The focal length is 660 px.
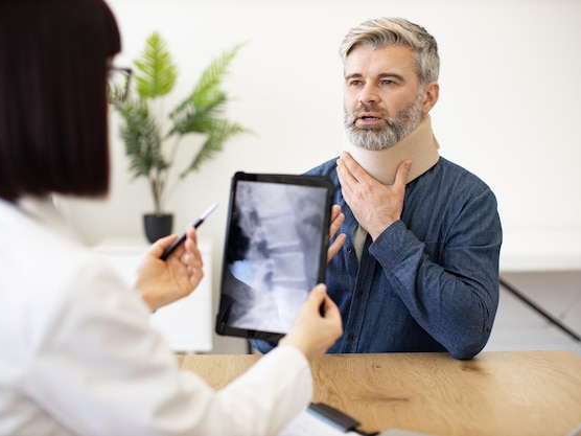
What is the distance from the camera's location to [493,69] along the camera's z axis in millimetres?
3452

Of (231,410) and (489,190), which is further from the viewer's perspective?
(489,190)

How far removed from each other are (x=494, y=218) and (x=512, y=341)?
2.34 meters

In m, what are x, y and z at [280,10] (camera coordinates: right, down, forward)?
(-0.05, -1.06, 3.39)

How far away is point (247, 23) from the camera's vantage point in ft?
11.1

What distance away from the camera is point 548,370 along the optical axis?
1377mm

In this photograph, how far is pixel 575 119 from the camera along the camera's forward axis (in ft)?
11.5

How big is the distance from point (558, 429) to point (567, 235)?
2.43m

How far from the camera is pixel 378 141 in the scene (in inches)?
64.5

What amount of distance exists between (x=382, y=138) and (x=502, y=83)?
6.84ft

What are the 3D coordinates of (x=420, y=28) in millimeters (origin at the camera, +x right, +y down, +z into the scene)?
(325, -472, 1657)

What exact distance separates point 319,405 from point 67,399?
1.75ft

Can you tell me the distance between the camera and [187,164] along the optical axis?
11.3 ft

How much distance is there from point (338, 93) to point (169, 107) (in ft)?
2.85

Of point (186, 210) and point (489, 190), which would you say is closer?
point (489, 190)

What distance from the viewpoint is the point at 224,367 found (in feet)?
4.53

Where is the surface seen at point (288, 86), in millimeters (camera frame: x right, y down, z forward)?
(-8, -682, 3436)

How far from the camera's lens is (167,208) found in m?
3.48

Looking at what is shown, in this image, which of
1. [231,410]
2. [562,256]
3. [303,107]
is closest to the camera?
[231,410]

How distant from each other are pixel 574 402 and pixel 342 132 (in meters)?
2.40

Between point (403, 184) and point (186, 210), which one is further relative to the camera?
point (186, 210)

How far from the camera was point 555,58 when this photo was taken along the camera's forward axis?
3.47 metres

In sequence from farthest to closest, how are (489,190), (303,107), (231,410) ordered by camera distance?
(303,107) > (489,190) > (231,410)
